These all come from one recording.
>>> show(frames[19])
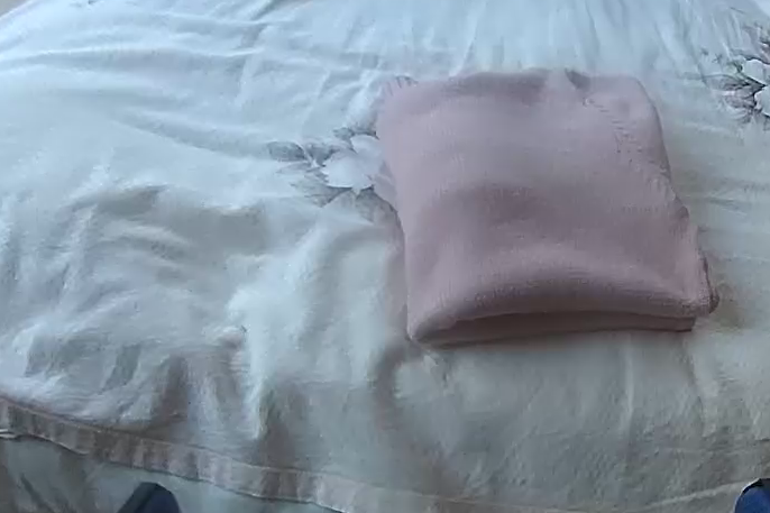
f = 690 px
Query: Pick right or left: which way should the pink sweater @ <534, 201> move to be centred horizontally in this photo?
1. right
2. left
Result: 2
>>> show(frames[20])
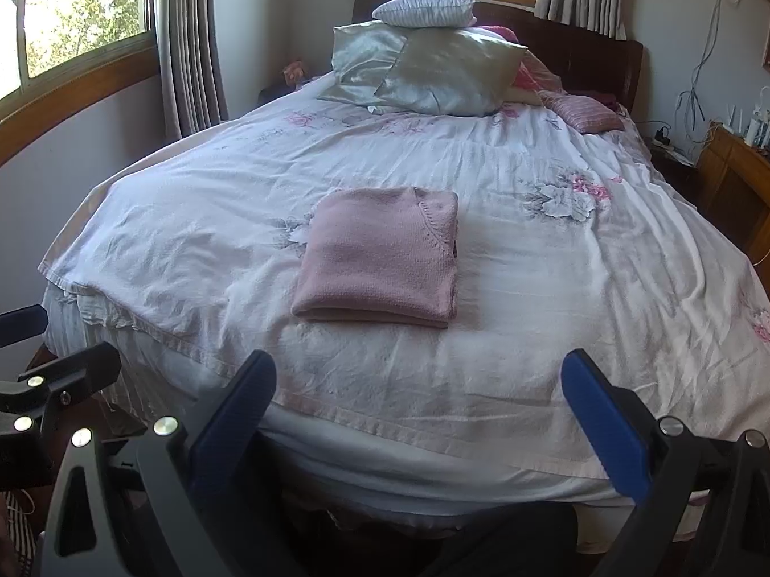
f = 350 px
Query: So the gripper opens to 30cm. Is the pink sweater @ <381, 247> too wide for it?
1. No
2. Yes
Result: 1
